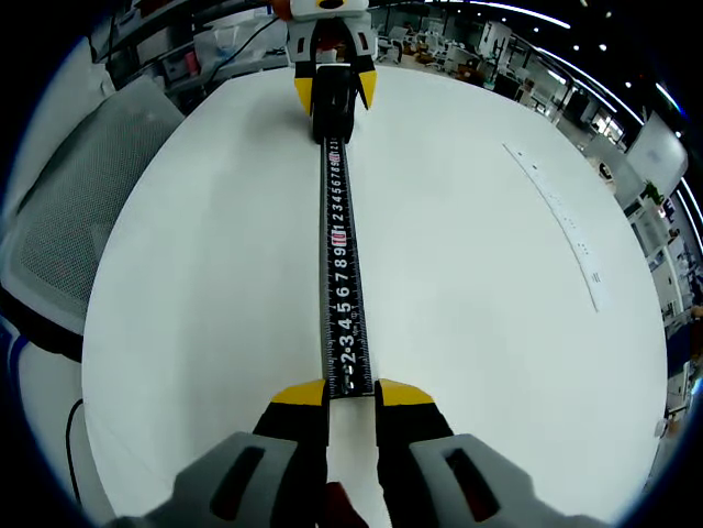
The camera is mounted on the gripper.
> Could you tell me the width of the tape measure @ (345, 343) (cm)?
about 2.5 cm
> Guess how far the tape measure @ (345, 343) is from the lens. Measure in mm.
about 125 mm
